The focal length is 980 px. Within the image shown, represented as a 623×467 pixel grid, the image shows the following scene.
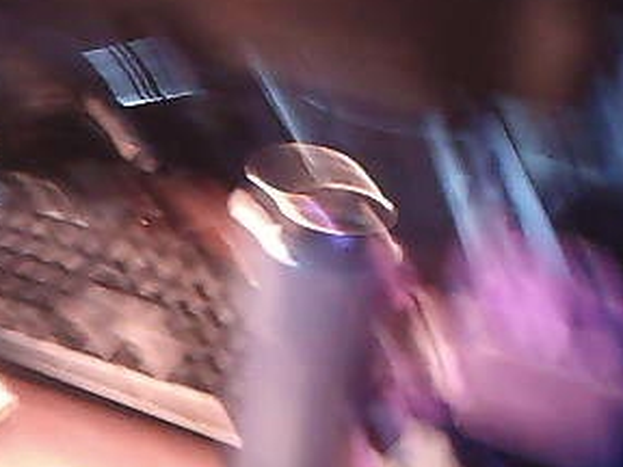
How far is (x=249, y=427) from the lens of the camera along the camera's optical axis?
0.49 meters

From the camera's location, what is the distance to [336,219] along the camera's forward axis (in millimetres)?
438

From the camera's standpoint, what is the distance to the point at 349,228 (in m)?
0.44

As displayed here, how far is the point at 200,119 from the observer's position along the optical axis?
0.91 m

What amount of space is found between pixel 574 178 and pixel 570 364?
0.40 meters

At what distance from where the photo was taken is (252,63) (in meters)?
0.89

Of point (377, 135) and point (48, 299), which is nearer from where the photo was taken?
point (48, 299)

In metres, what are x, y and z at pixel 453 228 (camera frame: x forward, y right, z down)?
(0.845, 0.122, -0.005)

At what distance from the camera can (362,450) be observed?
0.58 meters

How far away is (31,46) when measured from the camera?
90.0 centimetres

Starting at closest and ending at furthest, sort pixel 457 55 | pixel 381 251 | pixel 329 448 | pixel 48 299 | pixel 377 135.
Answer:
pixel 381 251
pixel 329 448
pixel 48 299
pixel 457 55
pixel 377 135

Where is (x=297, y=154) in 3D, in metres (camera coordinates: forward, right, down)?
(0.492, -0.007, -0.040)

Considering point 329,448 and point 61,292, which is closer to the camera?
point 329,448

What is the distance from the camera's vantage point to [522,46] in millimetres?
776

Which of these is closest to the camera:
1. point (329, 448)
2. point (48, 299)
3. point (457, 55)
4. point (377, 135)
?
point (329, 448)

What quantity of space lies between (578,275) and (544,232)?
0.18m

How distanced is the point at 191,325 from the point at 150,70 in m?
0.38

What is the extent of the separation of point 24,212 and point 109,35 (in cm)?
19.6

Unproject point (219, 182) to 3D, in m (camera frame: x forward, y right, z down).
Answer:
(0.845, -0.079, -0.044)

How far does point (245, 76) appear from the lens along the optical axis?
3.122ft

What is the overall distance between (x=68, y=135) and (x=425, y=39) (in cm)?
32.7

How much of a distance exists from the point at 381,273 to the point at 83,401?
246mm
